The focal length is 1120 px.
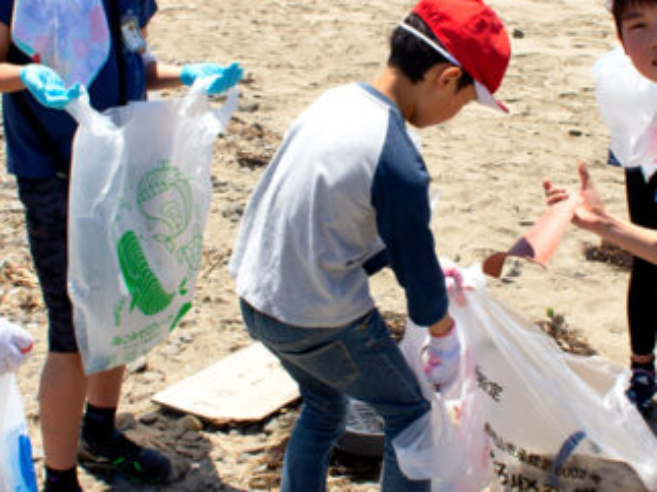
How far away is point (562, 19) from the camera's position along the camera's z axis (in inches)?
302

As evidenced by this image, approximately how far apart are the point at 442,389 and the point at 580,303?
5.54ft

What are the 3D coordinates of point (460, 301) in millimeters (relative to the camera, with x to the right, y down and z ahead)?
(323, 135, 2749)

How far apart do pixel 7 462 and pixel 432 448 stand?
38.0 inches

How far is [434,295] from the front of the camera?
255 cm

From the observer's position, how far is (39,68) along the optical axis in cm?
276

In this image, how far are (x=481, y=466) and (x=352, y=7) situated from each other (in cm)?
554

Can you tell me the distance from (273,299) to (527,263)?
87.4 inches

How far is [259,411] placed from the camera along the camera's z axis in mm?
3689

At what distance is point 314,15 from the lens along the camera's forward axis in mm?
7790

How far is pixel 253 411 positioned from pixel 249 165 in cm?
202

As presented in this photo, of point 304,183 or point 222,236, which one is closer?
point 304,183

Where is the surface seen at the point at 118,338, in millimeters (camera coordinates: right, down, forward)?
(-543, 237, 2976)

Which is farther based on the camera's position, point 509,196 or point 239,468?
point 509,196

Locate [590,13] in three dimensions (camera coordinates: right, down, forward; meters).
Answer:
(1.86, -1.65, 7.80)

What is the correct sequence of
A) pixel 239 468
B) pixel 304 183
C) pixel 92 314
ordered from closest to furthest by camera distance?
1. pixel 304 183
2. pixel 92 314
3. pixel 239 468

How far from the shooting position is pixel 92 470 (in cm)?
345

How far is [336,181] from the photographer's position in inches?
95.6

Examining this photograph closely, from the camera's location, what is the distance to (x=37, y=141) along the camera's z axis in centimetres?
294

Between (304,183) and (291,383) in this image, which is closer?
(304,183)

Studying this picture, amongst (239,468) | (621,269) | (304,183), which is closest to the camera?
(304,183)

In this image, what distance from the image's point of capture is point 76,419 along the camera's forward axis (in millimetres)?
3107

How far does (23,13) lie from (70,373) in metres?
0.95
